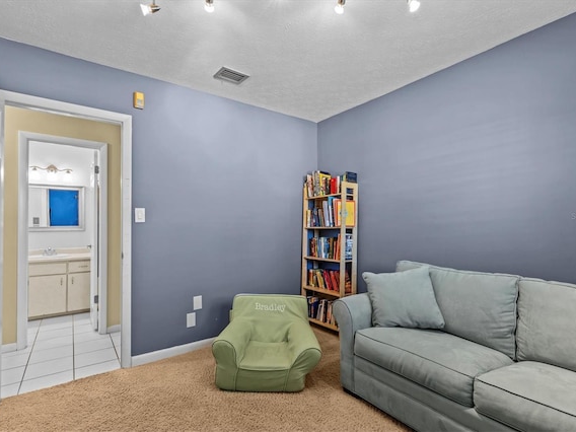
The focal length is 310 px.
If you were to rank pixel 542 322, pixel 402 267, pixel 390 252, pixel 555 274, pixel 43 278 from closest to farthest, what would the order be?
pixel 542 322
pixel 555 274
pixel 402 267
pixel 390 252
pixel 43 278

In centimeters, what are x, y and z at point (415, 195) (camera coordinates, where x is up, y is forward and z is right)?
(19, 291, 118)

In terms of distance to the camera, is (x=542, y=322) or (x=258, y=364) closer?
(x=542, y=322)

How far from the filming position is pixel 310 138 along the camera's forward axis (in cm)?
394

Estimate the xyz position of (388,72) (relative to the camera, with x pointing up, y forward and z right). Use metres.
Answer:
(1.24, 2.72, 0.87)

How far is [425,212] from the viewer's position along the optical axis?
2826 millimetres

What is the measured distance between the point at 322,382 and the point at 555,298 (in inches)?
62.0

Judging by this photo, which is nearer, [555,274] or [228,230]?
[555,274]

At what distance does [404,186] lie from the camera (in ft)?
9.85

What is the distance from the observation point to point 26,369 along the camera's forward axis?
100 inches

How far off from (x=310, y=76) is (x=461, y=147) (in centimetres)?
141

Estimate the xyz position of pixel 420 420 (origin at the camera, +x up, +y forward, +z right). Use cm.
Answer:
(-113, 174, 73)

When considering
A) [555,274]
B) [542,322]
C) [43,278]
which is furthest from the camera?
[43,278]

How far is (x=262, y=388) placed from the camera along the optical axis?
2.18 metres

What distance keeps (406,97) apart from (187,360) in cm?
313

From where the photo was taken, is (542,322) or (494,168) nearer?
(542,322)

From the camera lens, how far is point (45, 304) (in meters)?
3.82

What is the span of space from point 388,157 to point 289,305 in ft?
5.71

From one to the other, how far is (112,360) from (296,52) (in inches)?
120

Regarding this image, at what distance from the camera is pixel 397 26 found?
2084 mm

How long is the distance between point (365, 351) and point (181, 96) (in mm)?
2666

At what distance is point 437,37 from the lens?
7.24 ft

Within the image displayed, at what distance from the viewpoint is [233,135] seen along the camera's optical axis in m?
3.27
